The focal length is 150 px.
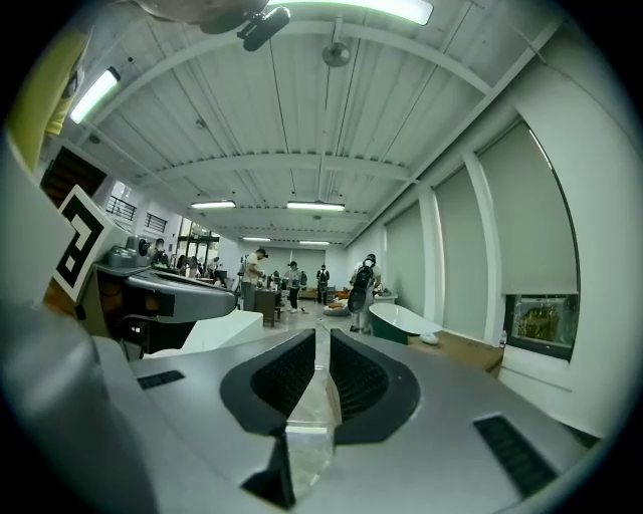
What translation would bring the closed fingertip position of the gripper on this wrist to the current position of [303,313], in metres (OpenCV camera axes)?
(-0.522, 1.588, 4.017)

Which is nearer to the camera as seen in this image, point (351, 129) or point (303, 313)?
point (351, 129)

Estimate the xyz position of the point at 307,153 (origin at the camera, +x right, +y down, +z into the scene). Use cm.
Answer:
(-22.1, -155.0, 202.5)

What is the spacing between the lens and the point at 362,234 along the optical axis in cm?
477.0

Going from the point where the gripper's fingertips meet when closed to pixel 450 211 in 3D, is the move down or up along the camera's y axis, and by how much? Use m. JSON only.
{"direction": "up", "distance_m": 0.661}

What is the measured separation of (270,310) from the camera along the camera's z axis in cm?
287.9

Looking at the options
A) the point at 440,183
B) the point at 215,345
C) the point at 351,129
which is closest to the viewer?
the point at 215,345

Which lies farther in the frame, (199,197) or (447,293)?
(199,197)

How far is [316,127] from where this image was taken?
1572 mm

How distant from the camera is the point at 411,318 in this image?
1943 millimetres

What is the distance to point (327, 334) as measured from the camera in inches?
104.91

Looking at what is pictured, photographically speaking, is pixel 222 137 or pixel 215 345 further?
pixel 222 137

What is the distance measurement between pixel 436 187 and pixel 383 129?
1.213 m

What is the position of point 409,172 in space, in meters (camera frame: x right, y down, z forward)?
(1.403, -1.357, 2.080)

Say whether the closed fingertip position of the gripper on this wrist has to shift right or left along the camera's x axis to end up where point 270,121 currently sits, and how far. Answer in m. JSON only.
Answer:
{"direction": "left", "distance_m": 0.631}

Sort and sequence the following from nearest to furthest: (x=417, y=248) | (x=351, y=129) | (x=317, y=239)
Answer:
(x=351, y=129) < (x=417, y=248) < (x=317, y=239)

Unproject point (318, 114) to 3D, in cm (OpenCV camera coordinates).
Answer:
(-4.2, -163.6, 138.4)

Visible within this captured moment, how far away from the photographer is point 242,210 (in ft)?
12.354

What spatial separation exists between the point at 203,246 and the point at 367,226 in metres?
5.518

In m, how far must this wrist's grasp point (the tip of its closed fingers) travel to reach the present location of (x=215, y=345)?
1.183

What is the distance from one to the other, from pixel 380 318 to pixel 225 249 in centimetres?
491.9

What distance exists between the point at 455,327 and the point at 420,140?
8.096 ft

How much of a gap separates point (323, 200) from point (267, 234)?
7.367 feet

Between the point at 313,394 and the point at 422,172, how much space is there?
326.7cm

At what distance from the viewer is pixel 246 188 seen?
2893 millimetres

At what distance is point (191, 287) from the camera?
0.112 meters

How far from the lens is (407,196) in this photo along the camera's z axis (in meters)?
2.516
